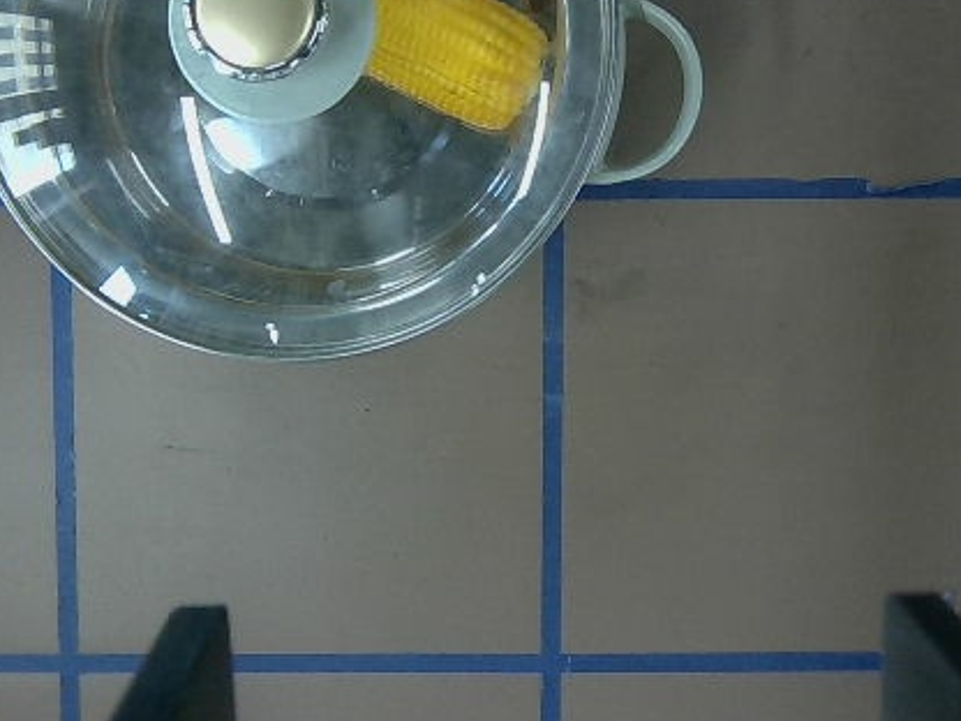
> Please state the horizontal and vertical adjustment that aligns the gripper's axis with the corn at (456, 51).
left by 1.8 cm, up by 10.3 cm
> how much further does the gripper need to advance to be level with the lid at (287, 31)
17.9 cm
> teleop check: sideways distance from claw to the lid at (287, 31)?
left by 6.9 cm
> So how far away from us is the corn at (456, 51) in this picture?
42.4 cm
